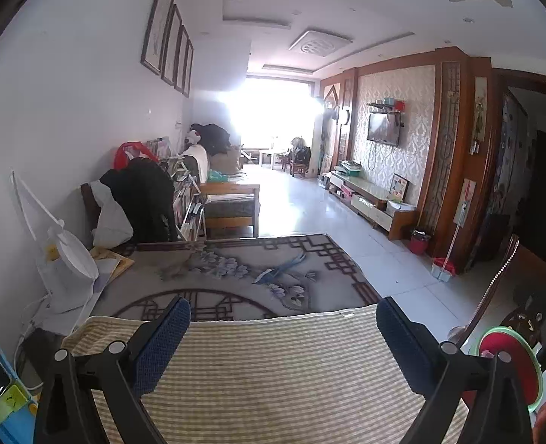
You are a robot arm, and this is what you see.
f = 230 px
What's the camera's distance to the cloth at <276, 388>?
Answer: 0.29 m
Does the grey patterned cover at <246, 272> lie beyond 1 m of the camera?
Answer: No
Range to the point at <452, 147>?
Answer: 1.76 m
